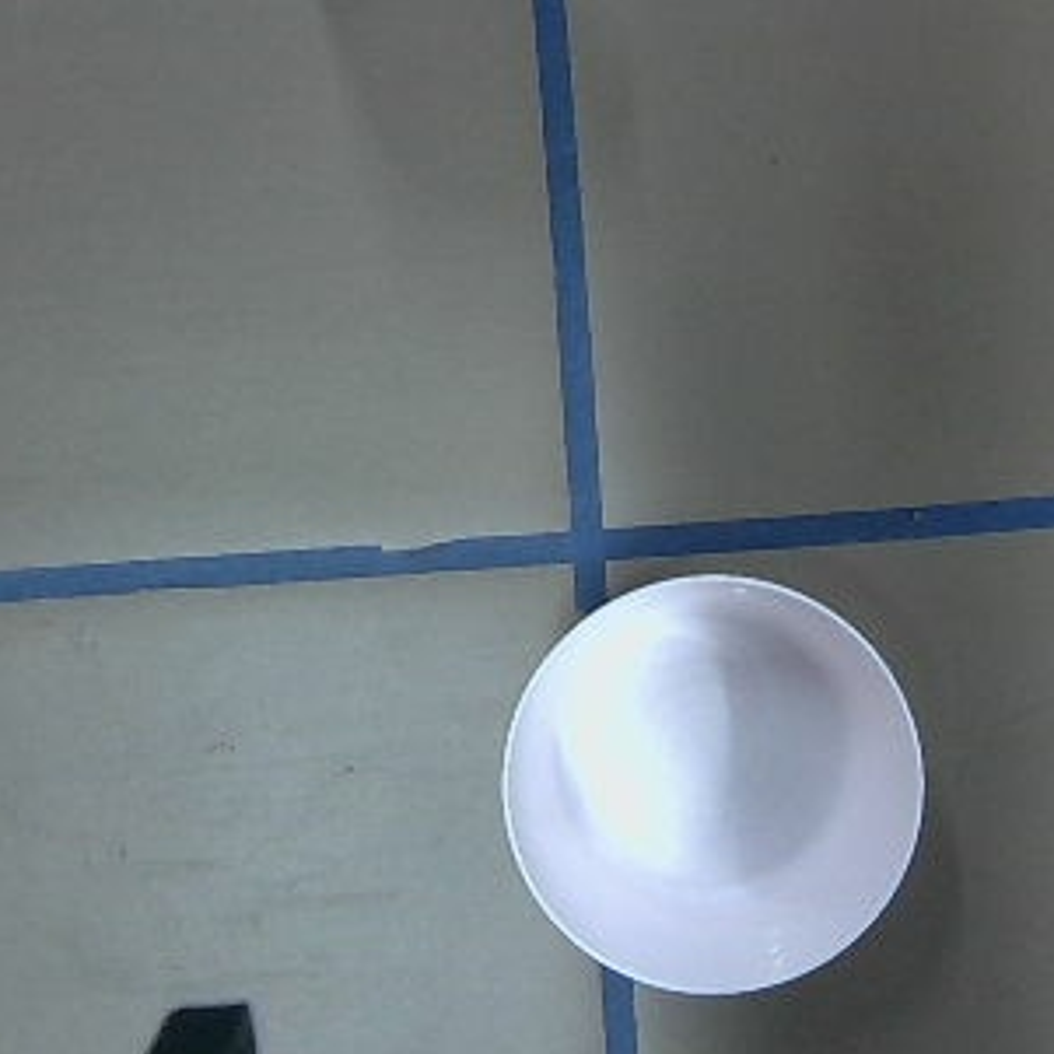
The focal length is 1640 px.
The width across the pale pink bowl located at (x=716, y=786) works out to 12 centimeters.
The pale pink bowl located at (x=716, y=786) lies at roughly 49 centimeters from the camera.
